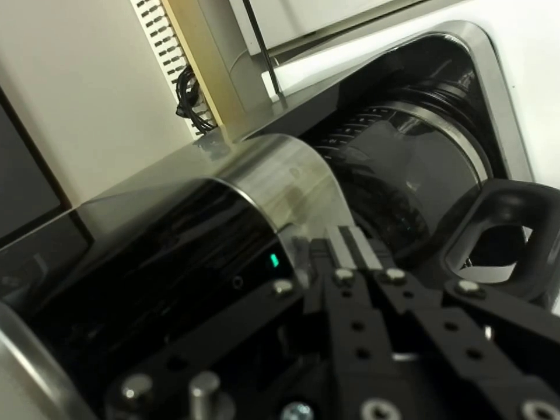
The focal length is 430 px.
Q1. Estimate the distance between the camera and the black panel at (165, 257). Round it. Don't guess: give skip if it isn't shown.
A1. 6 inches

Q2. Tell me how far into the scene the small green light at (275, 259) sits, measured from the camera. Round it. Don't guess: give skip if it isn't shown.
A2. 6 inches

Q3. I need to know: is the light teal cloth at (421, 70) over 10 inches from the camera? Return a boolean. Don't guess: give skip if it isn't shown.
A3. skip

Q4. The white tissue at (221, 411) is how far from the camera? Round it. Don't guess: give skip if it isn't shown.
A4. skip

Q5. Which is closer to the camera if you compare the spot at pixel (448, 239) and the spot at pixel (365, 250)?
A5. the spot at pixel (365, 250)

Q6. Which is closer: the spot at pixel (435, 107), the spot at pixel (126, 221)?
A6. the spot at pixel (126, 221)

